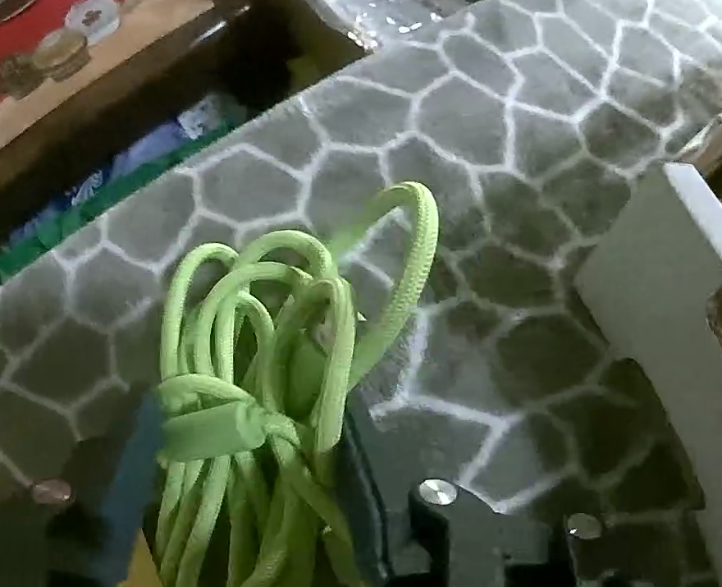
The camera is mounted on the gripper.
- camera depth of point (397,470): 4 in
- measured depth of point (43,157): 16 in
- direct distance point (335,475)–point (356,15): 15 in
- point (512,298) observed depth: 6 in
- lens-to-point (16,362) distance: 6 in
